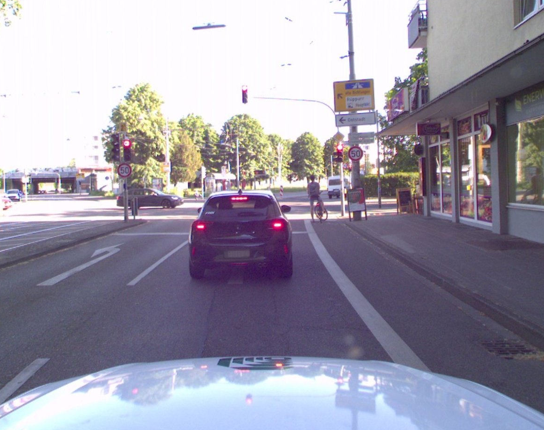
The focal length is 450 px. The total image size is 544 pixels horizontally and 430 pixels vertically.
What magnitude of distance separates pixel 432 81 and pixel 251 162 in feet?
198

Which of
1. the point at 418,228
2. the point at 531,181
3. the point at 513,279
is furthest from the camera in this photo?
the point at 418,228

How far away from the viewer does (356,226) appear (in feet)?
48.8

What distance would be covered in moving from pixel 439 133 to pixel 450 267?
749cm

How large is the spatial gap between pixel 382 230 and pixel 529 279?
6626 mm

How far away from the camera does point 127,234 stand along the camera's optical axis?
14.1 m

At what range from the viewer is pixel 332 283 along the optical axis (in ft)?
23.2

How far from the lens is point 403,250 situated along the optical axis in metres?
9.29

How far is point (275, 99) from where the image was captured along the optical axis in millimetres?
20560

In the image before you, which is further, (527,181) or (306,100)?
(306,100)

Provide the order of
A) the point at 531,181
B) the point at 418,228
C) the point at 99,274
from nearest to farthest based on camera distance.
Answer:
the point at 99,274 < the point at 531,181 < the point at 418,228

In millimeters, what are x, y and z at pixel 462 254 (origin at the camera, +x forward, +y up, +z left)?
(8376, -685, -3381)

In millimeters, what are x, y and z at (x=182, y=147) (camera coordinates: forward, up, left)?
(63040, 9498, 12851)

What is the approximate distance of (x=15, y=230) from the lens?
1630cm

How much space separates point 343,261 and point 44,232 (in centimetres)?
1140

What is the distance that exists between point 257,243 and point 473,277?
10.4ft

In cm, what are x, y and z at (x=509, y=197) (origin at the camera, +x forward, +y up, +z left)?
(1085, 44, -548)

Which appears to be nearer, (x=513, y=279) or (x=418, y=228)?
(x=513, y=279)

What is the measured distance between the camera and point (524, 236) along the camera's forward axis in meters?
10.2

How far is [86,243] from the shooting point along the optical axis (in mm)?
12037

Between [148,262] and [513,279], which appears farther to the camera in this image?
[148,262]

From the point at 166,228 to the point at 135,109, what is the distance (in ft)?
147

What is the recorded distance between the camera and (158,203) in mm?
30551
